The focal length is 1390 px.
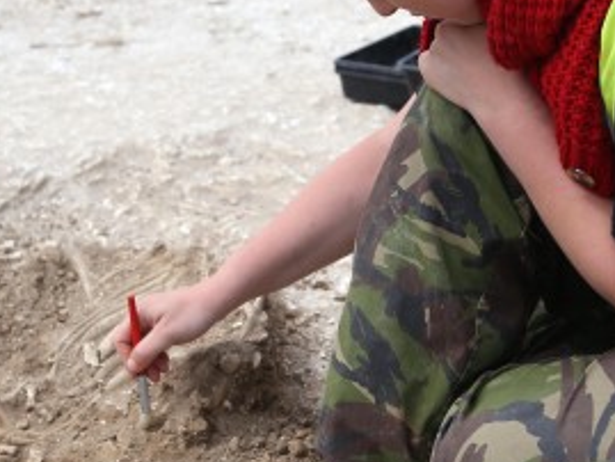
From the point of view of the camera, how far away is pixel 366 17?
3.80 meters

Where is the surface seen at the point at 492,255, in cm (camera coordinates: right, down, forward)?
(22, 3, 163)

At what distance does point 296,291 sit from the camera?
8.32 feet

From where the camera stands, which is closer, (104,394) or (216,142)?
(104,394)

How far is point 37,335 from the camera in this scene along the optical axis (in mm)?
2506

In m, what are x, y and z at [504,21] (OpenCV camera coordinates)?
(0.20, -0.21, 1.41)

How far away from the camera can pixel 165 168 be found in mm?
2948

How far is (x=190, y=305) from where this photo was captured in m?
1.93

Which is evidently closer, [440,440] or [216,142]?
[440,440]

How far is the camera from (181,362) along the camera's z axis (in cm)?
229

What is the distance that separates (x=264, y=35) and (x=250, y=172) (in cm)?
88

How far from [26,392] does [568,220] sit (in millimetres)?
1227

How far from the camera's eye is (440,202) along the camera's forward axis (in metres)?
1.62

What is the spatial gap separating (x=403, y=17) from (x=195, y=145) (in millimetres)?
1036

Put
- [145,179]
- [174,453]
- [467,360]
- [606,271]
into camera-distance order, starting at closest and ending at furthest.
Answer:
1. [606,271]
2. [467,360]
3. [174,453]
4. [145,179]

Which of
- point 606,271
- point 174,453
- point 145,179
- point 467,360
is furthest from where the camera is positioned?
point 145,179

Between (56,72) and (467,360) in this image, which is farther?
(56,72)

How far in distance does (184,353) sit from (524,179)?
3.17ft

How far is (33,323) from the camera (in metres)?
2.53

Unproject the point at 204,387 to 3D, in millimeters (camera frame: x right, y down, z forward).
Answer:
(-166, 253, 2256)

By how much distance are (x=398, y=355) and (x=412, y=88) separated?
4.81ft

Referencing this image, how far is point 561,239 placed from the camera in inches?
57.2

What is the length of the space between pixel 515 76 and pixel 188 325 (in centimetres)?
65
